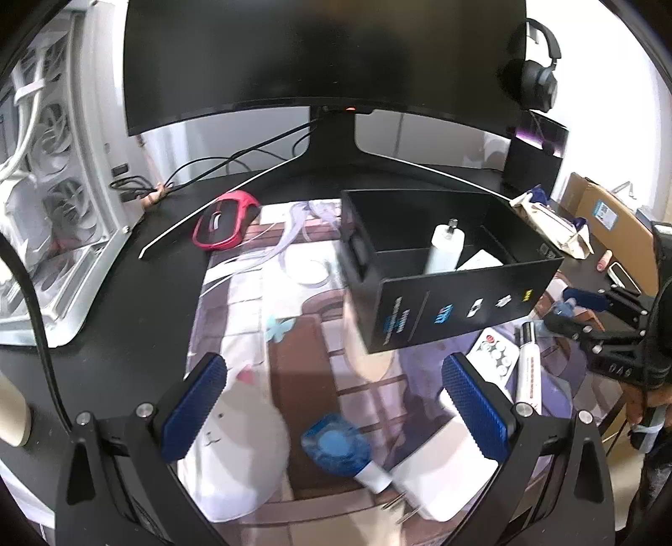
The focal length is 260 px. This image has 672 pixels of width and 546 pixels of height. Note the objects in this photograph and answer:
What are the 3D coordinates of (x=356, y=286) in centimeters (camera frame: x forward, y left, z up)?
(19.0, -1.6, -0.5)

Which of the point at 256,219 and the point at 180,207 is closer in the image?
the point at 256,219

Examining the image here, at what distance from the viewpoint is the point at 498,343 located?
173mm

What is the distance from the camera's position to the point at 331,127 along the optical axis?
41.0 cm

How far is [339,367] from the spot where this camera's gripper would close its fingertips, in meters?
0.049

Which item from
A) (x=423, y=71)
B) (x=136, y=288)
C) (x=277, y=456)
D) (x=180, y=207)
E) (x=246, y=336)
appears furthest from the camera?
(x=180, y=207)

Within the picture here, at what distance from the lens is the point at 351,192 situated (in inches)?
8.39

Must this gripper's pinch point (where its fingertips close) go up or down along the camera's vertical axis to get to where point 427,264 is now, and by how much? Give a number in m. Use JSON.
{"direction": "up", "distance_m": 0.048}

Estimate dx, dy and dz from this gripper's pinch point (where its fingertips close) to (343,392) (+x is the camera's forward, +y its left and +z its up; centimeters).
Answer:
(2.7, -0.6, -3.9)

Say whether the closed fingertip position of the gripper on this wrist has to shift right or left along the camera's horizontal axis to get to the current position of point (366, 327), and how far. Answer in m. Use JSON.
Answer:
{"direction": "right", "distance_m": 0.022}

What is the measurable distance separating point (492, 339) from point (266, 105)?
1.125 ft

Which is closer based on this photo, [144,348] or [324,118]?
[144,348]

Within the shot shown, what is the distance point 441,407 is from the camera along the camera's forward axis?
14.6 centimetres

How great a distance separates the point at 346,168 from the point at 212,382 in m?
0.448

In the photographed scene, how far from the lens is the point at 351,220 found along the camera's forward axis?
188mm

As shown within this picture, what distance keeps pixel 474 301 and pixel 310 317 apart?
0.125 meters

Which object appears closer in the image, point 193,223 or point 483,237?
point 483,237

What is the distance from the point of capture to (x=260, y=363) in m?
0.172

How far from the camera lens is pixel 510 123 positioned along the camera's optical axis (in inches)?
12.06

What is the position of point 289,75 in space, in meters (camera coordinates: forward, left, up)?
(0.232, 0.054, 0.241)

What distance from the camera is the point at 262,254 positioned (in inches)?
10.38

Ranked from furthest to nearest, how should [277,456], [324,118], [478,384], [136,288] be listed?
[324,118]
[136,288]
[277,456]
[478,384]

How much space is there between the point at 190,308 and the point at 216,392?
14.3 cm

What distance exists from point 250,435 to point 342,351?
3.45 inches

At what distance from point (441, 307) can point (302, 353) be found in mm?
102

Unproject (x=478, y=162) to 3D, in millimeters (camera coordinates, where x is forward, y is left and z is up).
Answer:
(579, -397, 323)

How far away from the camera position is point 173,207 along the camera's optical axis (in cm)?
36.0
